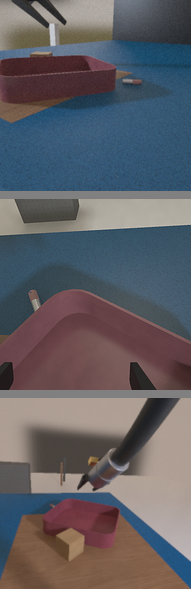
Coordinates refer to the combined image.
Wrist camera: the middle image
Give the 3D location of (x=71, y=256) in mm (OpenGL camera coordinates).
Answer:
(-50, 80, -405)

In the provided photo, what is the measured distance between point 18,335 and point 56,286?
135 mm

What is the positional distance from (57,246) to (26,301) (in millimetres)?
157

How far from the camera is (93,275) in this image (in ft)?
1.184

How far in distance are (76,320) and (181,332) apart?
0.150 meters

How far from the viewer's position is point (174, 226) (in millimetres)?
439

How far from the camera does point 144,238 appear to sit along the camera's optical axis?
16.60 inches

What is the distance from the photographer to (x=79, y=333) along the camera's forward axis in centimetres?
28.0

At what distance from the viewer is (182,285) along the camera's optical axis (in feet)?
1.069

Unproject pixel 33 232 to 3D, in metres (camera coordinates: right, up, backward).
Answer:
(-0.622, 0.622, -1.960)

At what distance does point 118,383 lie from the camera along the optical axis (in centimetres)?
23.1

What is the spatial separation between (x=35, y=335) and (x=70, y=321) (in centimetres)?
5.7

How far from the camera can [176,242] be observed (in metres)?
0.402

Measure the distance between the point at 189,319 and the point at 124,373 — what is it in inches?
4.90

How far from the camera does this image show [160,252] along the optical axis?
38.5 centimetres

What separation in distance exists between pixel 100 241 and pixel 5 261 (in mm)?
211

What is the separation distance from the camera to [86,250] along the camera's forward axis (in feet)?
1.352

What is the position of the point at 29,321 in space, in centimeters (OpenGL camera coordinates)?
(-8.3, -3.4, -24.2)
